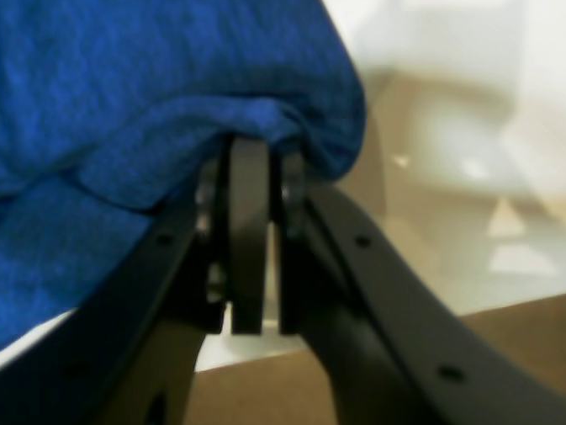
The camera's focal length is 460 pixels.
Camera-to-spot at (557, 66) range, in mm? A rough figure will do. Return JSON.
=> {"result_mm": 121}
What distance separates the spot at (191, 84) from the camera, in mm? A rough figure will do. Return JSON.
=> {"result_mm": 118}
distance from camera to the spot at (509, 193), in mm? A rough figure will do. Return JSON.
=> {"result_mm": 140}
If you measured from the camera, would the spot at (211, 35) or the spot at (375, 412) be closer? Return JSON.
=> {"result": "spot at (375, 412)"}
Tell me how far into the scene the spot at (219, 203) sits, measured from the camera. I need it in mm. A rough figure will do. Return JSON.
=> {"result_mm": 98}
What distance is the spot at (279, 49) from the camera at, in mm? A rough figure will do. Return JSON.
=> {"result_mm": 111}
